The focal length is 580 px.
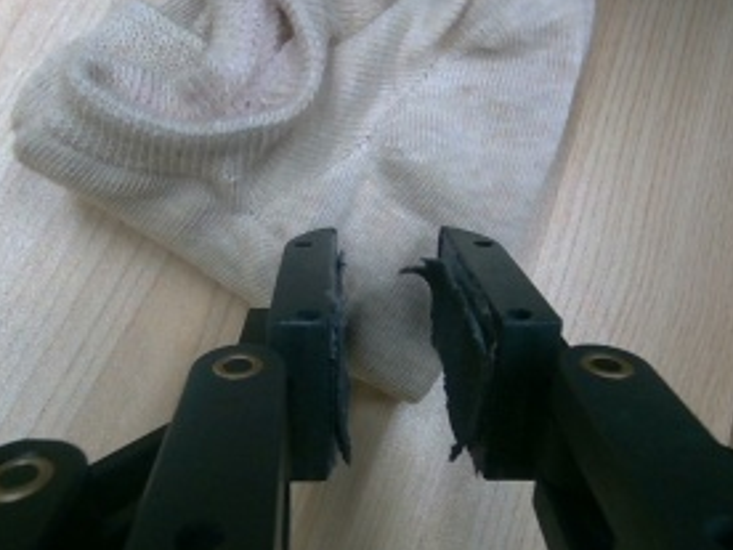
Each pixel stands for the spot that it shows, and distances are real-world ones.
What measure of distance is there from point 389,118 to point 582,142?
48mm

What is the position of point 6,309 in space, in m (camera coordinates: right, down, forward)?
(-0.068, 0.006, 0.105)

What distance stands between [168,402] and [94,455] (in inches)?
0.63

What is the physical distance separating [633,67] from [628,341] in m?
0.069

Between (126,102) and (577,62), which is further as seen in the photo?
(577,62)

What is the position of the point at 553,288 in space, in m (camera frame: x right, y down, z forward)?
(0.041, 0.003, 0.129)

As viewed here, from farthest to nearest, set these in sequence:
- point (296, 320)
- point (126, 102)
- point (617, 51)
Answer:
point (617, 51) > point (126, 102) > point (296, 320)

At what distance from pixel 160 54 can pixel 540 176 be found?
8.5 centimetres

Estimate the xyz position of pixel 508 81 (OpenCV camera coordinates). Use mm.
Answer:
(32, -44, 133)

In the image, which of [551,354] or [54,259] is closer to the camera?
[551,354]

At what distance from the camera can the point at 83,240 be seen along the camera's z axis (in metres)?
0.111

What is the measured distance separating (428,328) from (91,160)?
0.229ft

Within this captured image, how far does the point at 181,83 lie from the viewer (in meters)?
0.113

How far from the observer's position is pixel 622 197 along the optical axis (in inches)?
5.43

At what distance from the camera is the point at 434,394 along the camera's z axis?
0.381 ft

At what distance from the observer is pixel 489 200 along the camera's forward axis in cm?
12.6

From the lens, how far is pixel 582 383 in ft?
0.229

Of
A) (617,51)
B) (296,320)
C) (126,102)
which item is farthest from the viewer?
(617,51)

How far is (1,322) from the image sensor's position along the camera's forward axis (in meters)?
0.105

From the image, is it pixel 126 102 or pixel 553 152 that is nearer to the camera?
pixel 126 102

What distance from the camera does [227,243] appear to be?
0.371 feet

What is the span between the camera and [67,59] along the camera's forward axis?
0.312 ft

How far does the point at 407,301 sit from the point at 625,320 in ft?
0.189
